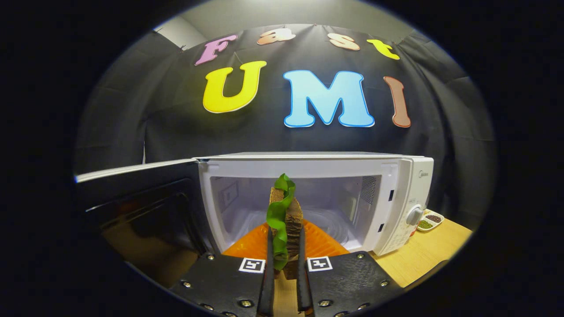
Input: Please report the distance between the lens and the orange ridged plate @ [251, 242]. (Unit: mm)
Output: The depth is 93 mm.
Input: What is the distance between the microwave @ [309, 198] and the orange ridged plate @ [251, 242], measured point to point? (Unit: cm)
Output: They're about 39.7 cm apart.
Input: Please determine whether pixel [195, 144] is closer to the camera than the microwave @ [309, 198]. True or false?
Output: false
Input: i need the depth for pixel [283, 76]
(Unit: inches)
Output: 19.9 in, roughly.
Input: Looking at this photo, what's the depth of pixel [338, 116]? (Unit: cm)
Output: 49.4 cm from the camera.
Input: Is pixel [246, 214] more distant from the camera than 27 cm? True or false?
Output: true
